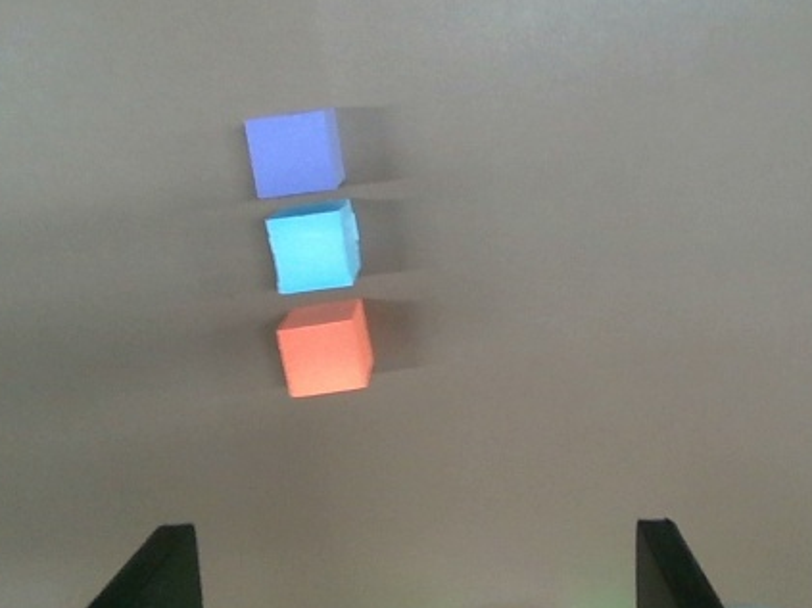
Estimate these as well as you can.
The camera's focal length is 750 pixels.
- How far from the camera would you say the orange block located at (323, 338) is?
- From the lens, the orange block located at (323, 338) is about 23.5 in away.
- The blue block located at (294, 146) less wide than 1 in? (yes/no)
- No
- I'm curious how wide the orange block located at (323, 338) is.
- The width across the orange block located at (323, 338) works out to 2.8 in.
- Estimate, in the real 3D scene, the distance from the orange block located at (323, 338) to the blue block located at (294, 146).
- As the crow flies, the orange block located at (323, 338) to the blue block located at (294, 146) is 6.1 in.
